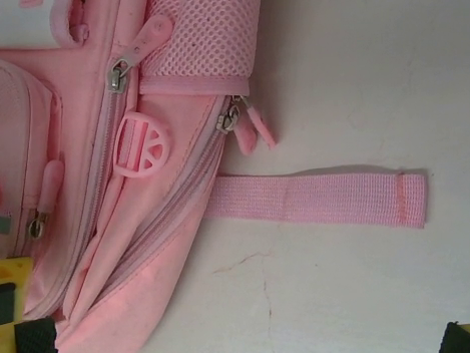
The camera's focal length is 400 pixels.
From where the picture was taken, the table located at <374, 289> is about 0.197 m away.
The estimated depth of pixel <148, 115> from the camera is 0.207 m.
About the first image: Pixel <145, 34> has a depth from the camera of 0.208 m.
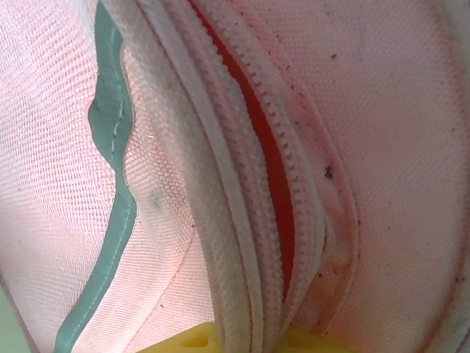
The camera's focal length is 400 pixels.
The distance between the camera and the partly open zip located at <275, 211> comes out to 0.071 m.
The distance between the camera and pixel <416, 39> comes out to 0.069 m.
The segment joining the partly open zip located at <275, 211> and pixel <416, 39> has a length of 0.039 m.
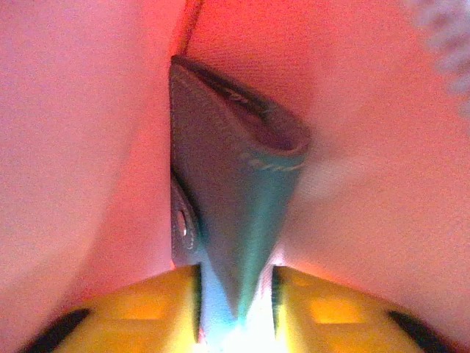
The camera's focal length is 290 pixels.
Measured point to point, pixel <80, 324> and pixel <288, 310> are 0.048 m apart.
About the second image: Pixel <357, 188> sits 0.082 m from the camera.
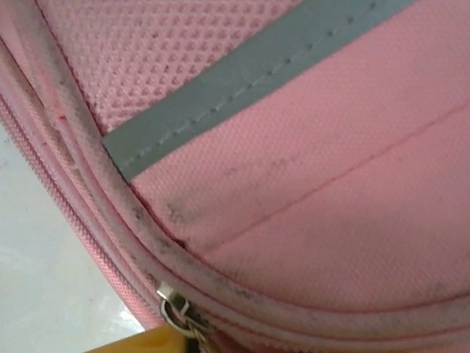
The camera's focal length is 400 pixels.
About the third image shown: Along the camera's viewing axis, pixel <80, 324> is 0.059 m out.
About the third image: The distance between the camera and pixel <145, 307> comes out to 0.067 m.
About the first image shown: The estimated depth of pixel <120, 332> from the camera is 0.243 m.
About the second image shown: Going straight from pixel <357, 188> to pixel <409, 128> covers 0.016 m.
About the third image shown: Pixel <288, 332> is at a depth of 0.076 m.
